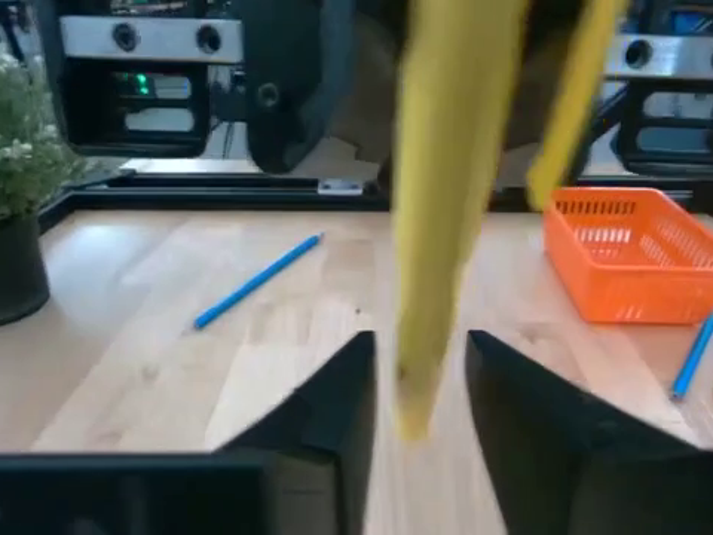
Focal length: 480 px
Along the approach vector, what's the offset from the TCP to the orange basket at (x=640, y=253)?
about 33.4 centimeters

What lateral offset separates the orange basket at (x=640, y=253) from the gripper's fingertips?
right: 23.3 centimeters

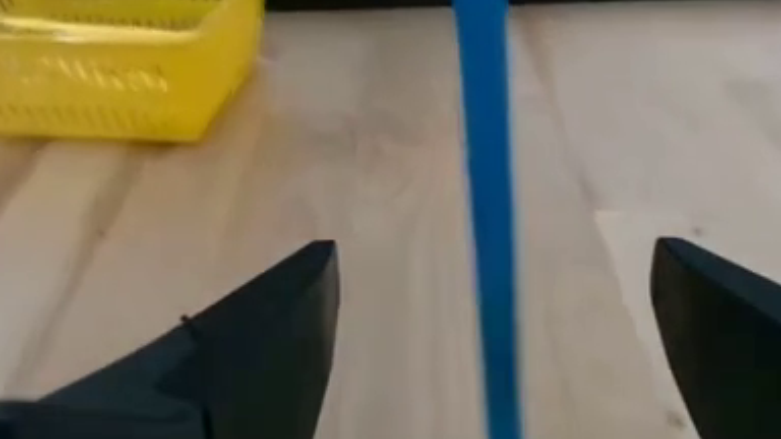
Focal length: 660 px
Along the approach vector, what's the offset from the TCP to the yellow basket at (x=72, y=37)?
about 16.8 centimeters

What lateral offset separates the yellow basket at (x=72, y=37) from the gripper's fingertips?
left: 15.8 centimeters

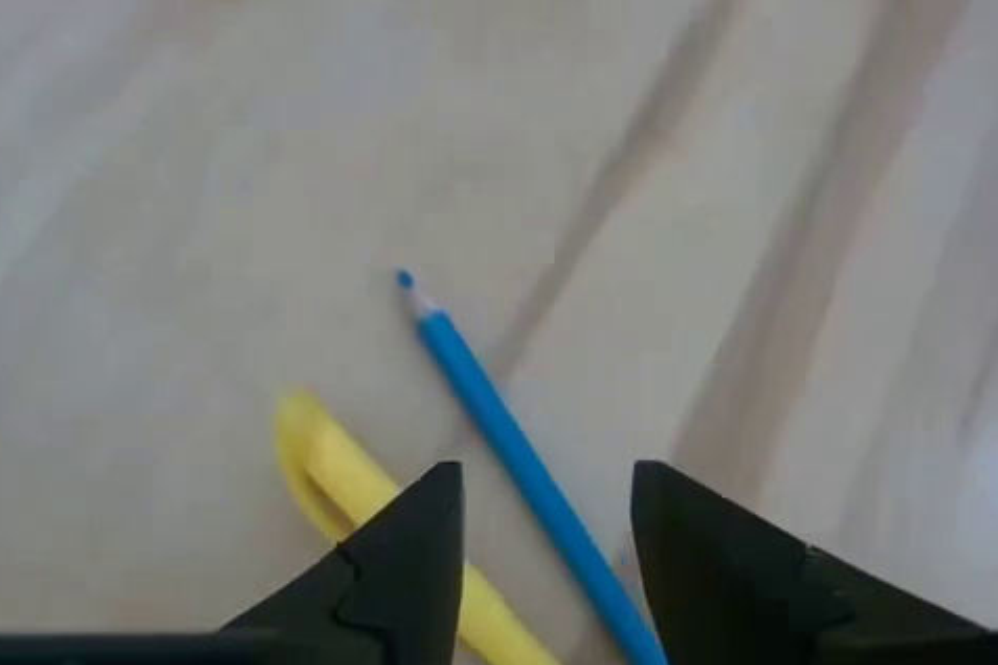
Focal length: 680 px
Along the approach vector, what's the offset from the TCP to the blue pen at (x=530, y=488)?
about 3.3 centimeters

What lateral offset separates the blue pen at (x=530, y=488) from the gripper's fingertips?
left: 0.2 centimeters

